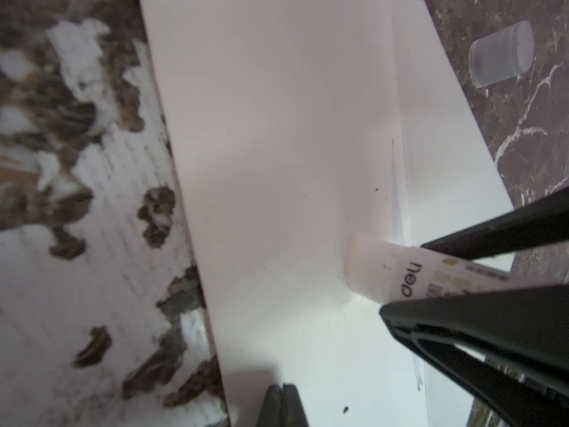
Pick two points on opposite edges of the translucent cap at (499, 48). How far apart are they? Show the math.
Physical size ≈ 2.6 cm
Edges: (493, 33), (510, 77)
Size in pixels = √((510 − 493)² + (77 − 33)²) = 47 px
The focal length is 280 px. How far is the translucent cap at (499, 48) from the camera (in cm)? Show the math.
Distance from the camera = focal length × physical size / size in pixels = 280 × 2.6 / 47 = 15.5 cm
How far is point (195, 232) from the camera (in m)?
0.078
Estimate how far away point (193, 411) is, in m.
0.081
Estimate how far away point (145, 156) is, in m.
0.070
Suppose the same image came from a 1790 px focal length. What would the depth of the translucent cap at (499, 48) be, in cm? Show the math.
Distance from the camera = focal length × physical size / size in pixels = 1790 × 2.6 / 47 = 99.0 cm
